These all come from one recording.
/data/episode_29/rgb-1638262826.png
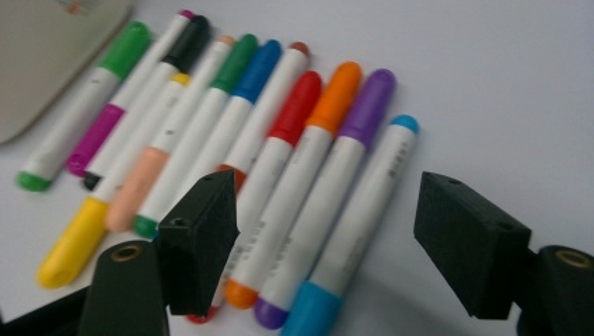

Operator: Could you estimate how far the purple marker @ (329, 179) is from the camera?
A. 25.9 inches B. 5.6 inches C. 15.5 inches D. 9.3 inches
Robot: B
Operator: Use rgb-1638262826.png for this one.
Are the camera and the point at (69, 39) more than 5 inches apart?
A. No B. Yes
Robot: B
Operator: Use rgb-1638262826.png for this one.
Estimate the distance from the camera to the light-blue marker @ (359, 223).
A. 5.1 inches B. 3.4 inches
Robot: A
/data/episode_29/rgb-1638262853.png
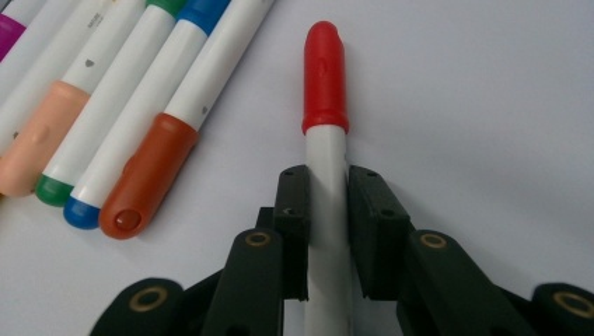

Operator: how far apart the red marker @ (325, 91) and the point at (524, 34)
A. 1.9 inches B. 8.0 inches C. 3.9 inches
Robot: C
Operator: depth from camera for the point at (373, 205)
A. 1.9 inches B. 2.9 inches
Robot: B
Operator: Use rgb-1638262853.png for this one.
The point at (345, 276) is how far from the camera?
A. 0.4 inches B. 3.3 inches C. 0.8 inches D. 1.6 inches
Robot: B
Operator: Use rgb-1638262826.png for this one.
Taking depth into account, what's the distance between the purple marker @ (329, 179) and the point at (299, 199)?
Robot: 0.7 inches.
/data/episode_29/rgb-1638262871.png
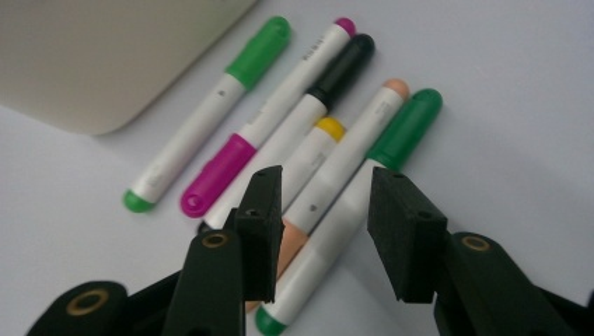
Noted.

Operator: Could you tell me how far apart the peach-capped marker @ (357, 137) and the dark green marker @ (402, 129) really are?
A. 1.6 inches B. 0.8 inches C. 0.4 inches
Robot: B
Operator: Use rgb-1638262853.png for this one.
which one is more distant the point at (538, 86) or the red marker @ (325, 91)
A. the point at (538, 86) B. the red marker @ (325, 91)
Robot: A
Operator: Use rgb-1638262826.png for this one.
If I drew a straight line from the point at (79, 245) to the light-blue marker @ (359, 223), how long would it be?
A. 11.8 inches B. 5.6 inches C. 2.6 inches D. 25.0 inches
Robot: B
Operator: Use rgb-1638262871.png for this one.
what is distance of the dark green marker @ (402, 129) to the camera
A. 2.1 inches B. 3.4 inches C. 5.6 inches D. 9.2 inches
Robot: C
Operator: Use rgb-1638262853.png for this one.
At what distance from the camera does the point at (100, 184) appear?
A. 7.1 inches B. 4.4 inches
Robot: B
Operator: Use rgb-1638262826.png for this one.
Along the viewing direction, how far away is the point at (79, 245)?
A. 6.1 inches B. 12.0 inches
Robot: A
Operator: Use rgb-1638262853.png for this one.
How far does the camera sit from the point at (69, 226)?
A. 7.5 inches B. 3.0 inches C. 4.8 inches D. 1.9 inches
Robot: C
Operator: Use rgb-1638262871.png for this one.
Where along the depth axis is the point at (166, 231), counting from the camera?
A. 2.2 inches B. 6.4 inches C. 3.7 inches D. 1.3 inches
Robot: B
